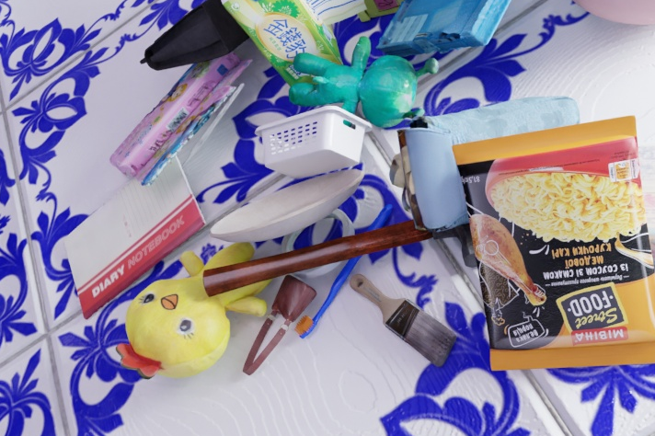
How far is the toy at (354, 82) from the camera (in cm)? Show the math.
Edges: (293, 60), (415, 93)
True span: about 15.4 cm
Apparent span = sqrt((415 - 293)^2 + (93 - 60)^2) = 126 px
Focal length: about 840 px
Distance = focal length * true span / apparent span = 840 * 15.4 / 126 = 102.7 cm
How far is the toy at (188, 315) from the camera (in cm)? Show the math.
Edges: (121, 365), (253, 245)
True span: about 20.4 cm
Apparent span = sqrt((253 - 121)^2 + (365 - 245)^2) = 178 px
Distance = focal length * true span / apparent span = 840 * 20.4 / 178 = 96.3 cm
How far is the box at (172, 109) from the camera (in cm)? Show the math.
Edges: (119, 170), (235, 54)
True span: about 22.6 cm
Apparent span = sqrt((235 - 119)^2 + (170 - 54)^2) = 164 px
Distance = focal length * true span / apparent span = 840 * 22.6 / 164 = 115.8 cm
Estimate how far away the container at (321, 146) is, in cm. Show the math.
Edges: (255, 154), (372, 127)
True span: about 14.3 cm
Apparent span = sqrt((372 - 255)^2 + (154 - 127)^2) = 120 px
Distance = focal length * true span / apparent span = 840 * 14.3 / 120 = 100.1 cm
